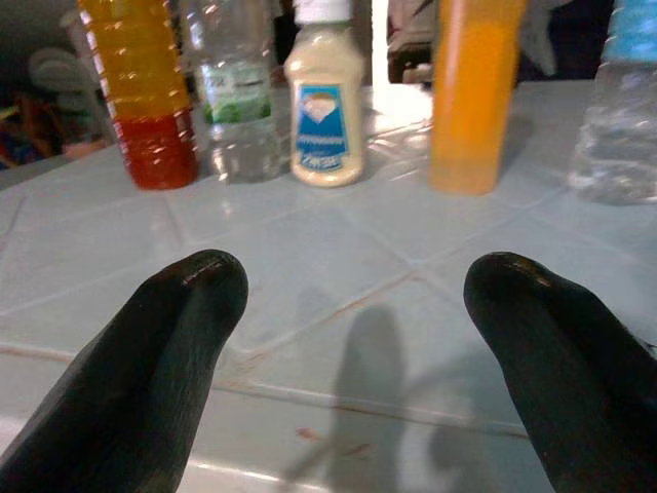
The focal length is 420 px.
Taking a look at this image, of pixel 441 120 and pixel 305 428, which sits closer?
pixel 305 428

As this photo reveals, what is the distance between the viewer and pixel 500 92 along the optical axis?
0.930 feet

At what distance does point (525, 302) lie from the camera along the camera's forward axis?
8.0 cm

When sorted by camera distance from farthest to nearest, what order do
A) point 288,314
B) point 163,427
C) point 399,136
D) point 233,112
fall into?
point 399,136
point 233,112
point 288,314
point 163,427

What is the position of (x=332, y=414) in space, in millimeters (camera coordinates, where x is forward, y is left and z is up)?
(159, 0, -64)

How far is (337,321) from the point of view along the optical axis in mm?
201

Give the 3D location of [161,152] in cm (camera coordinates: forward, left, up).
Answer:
(35.0, 14.2, 7.7)

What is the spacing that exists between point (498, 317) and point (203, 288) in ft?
0.202

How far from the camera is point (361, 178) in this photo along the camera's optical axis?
1.187ft

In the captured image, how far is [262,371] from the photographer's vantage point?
0.583ft

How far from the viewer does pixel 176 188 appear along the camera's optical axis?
36.8 cm

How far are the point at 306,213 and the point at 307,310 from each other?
0.114 m

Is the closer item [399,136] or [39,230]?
[39,230]

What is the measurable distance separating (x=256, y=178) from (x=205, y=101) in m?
0.073

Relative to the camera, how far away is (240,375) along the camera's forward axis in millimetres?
177

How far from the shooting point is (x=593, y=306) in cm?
7.1

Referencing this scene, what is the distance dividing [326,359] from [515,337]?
0.110m

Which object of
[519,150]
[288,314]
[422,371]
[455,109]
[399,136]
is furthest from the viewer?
[399,136]

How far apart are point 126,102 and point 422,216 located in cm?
24.7

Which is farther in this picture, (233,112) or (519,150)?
(519,150)

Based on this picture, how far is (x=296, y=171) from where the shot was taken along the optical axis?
1.152 feet

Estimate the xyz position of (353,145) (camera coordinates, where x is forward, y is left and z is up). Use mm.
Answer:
(332, -17, 79)

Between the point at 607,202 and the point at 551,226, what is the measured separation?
58mm
